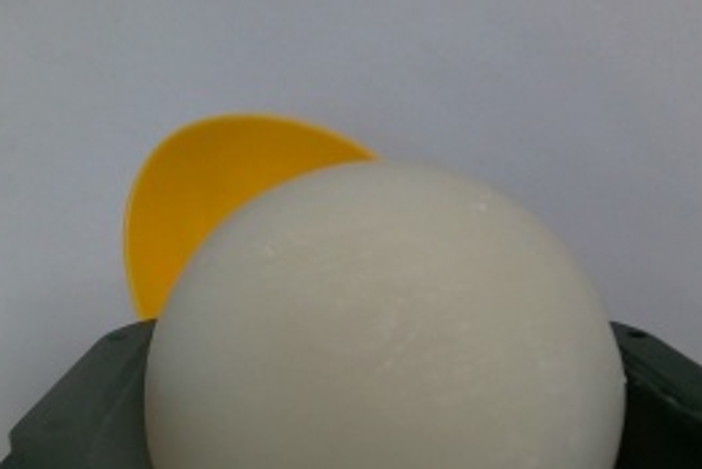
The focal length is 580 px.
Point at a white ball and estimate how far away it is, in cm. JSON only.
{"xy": [384, 379], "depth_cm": 6.8}
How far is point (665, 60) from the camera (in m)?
0.206
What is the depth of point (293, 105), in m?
0.221
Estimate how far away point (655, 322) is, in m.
0.177
